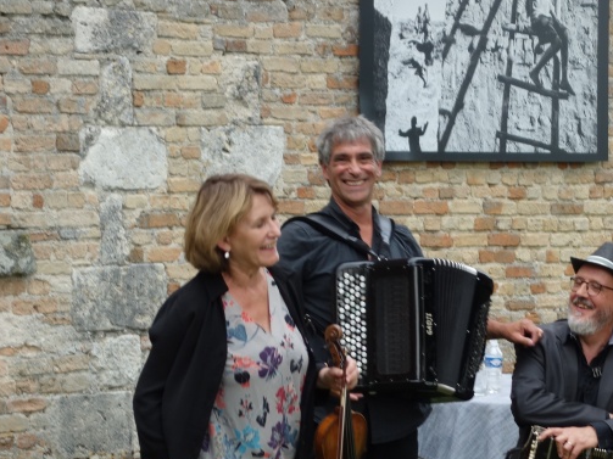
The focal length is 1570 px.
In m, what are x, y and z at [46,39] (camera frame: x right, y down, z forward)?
(-1.20, -0.88, 7.31)

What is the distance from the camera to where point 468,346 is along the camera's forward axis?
5078 millimetres

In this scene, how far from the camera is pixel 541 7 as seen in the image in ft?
28.6

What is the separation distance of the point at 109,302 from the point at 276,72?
4.76 ft

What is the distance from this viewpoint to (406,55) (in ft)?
27.2

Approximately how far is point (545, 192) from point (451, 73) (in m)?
0.92

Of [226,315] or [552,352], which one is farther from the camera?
[552,352]

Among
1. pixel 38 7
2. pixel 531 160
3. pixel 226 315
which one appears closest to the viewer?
pixel 226 315

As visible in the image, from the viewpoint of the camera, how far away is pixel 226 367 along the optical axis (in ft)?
13.9

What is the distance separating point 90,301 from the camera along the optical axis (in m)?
7.46

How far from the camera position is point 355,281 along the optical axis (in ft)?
16.2

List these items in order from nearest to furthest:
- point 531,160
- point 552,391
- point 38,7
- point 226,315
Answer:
point 226,315 → point 552,391 → point 38,7 → point 531,160

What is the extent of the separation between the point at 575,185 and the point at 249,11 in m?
2.26

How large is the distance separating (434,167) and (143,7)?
186 cm

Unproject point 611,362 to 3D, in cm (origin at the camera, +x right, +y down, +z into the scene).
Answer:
(107, 47, 546)

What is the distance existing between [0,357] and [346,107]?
87.2 inches

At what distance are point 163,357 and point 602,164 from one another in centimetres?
520

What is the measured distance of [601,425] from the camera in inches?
207

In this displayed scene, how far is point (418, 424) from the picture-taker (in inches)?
202

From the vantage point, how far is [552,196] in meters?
8.81

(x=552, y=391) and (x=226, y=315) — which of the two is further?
(x=552, y=391)

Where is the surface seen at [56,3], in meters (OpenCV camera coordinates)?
(-1.16, -1.05, 7.33)

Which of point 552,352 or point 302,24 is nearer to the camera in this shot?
point 552,352
